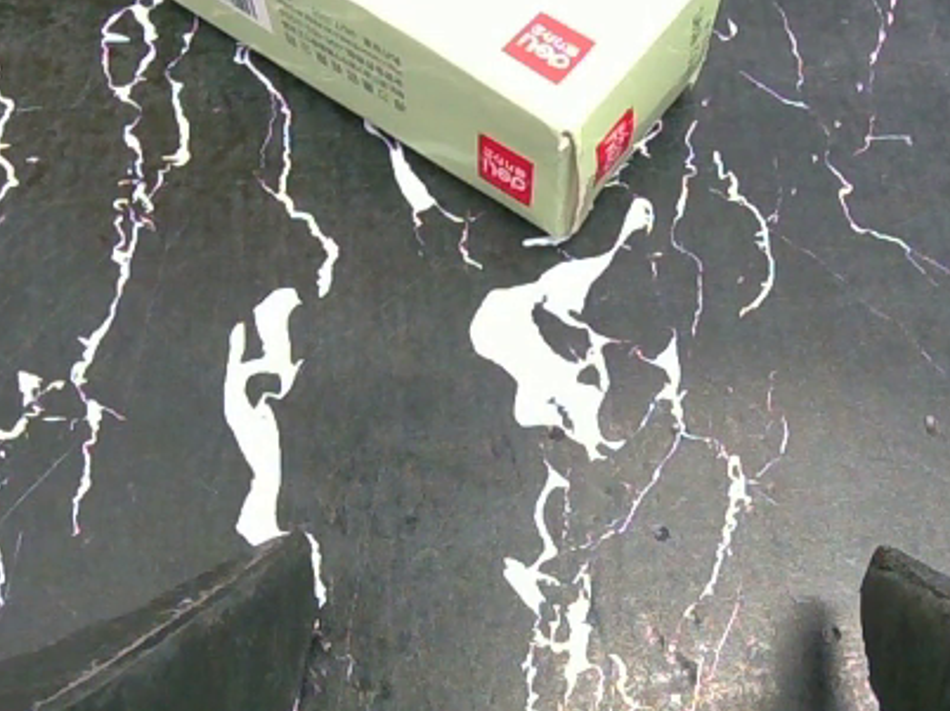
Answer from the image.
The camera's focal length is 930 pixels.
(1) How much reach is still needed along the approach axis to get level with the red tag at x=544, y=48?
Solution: 7.6 cm.
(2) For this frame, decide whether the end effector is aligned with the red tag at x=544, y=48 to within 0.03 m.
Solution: No.
